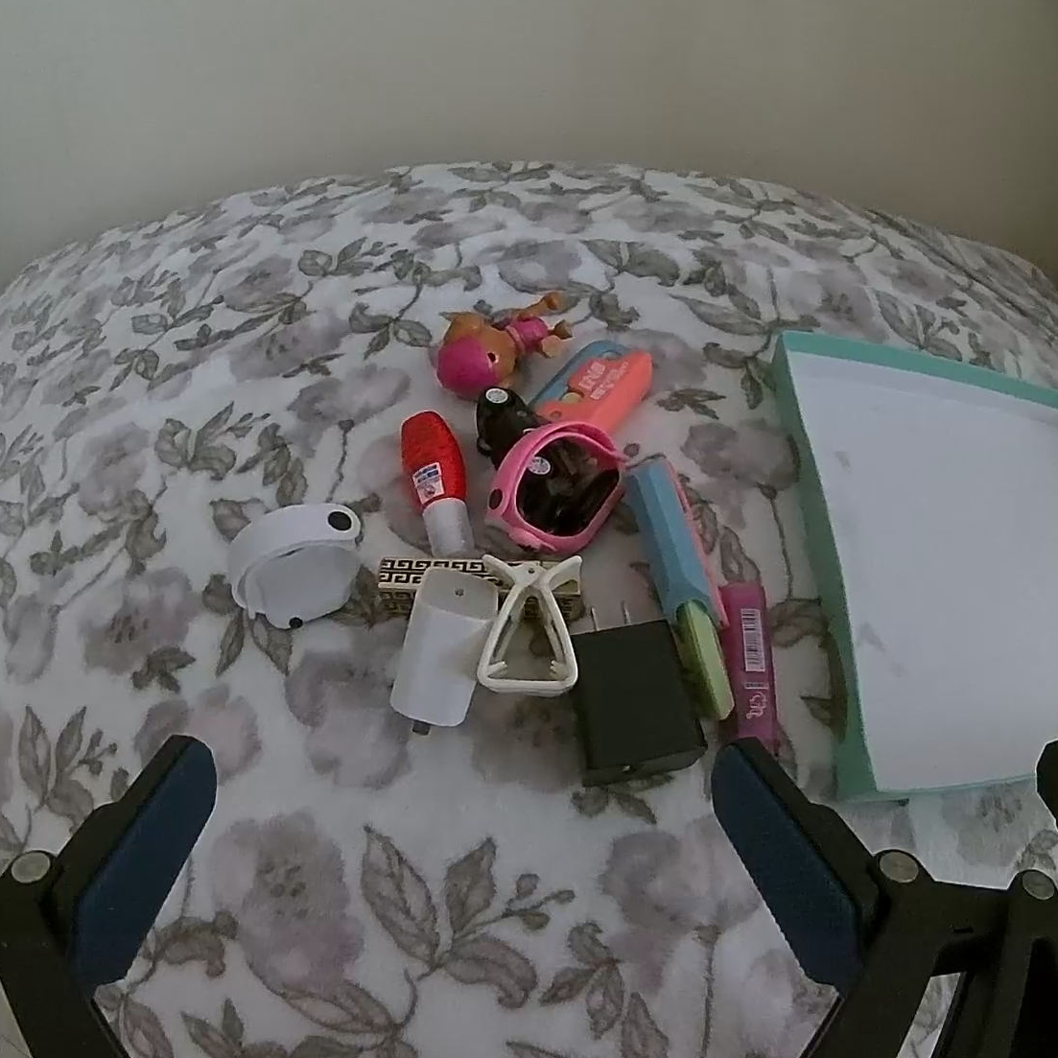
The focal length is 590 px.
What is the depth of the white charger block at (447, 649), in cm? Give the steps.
Physical span ≈ 2.5 cm
Endpoints: (405, 637), (479, 658)
Span in the image = √((479 − 405)² + (658 − 637)²) = 77 px
Distance = focal length × physical span ÷ span in the image = 590 × 2.5 ÷ 77 = 19.2 cm
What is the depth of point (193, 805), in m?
0.095
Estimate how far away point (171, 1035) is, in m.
0.164
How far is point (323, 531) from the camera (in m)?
0.222
